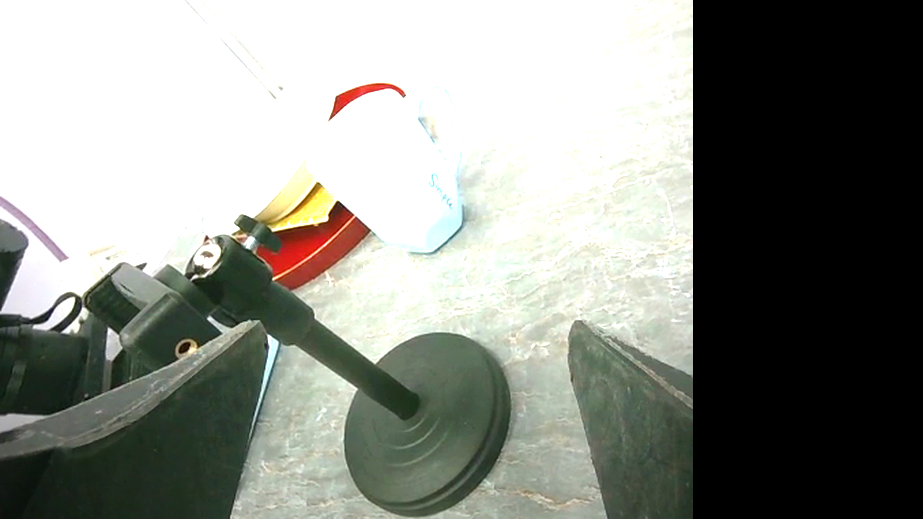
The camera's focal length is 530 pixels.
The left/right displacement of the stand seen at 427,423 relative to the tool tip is 0.4 centimetres right.
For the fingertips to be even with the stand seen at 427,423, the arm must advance 4.6 centimetres.
